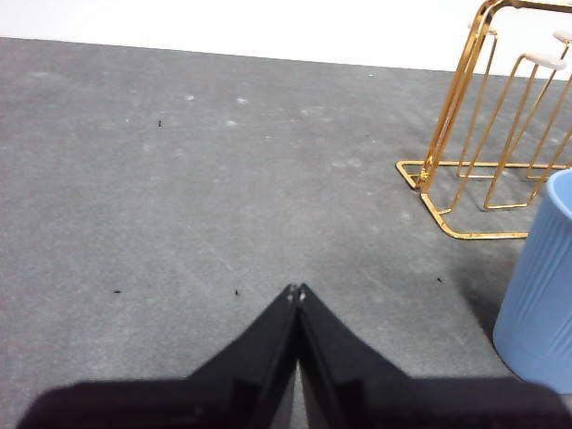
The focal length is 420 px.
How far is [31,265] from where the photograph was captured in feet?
0.905

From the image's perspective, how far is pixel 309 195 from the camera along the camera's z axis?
37.6cm

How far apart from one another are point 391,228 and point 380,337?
4.53 inches

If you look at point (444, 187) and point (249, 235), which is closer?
point (249, 235)

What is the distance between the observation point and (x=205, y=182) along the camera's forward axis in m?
0.374

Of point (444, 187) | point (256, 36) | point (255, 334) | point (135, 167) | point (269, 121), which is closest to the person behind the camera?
point (255, 334)

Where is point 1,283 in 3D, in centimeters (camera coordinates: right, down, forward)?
(-17.3, 4.2, 26.2)

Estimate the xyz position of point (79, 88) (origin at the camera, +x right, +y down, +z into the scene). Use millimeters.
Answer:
(-244, -150, 506)

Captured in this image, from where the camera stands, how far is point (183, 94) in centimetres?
52.6

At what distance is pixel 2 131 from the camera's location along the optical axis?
0.405m

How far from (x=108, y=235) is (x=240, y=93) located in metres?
0.306

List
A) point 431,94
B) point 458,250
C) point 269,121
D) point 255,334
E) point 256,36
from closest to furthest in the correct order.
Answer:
1. point 255,334
2. point 458,250
3. point 269,121
4. point 431,94
5. point 256,36

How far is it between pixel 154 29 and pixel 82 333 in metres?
0.547

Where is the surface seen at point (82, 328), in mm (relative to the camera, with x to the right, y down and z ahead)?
(-115, 65, 243)

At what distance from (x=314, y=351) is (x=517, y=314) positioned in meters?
0.192

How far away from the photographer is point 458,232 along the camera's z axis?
0.355 metres

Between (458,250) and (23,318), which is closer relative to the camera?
(23,318)

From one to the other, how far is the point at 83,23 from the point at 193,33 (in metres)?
0.159

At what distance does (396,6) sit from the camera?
0.676m

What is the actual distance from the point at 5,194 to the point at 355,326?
0.282 metres

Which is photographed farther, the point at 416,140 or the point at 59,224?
the point at 416,140

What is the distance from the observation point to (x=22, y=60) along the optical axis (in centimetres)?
55.7

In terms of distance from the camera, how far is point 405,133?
0.507m
